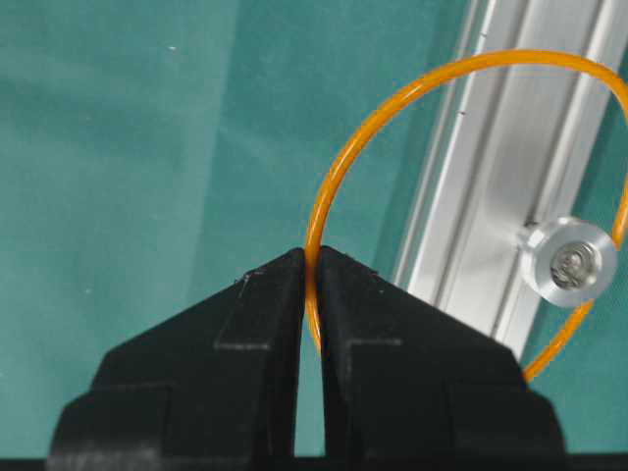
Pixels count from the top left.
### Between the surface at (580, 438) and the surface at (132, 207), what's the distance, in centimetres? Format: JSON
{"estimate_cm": 25.6}

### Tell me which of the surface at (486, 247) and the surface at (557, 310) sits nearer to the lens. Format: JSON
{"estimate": "surface at (486, 247)"}

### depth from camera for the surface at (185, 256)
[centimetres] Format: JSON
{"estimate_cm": 28.3}

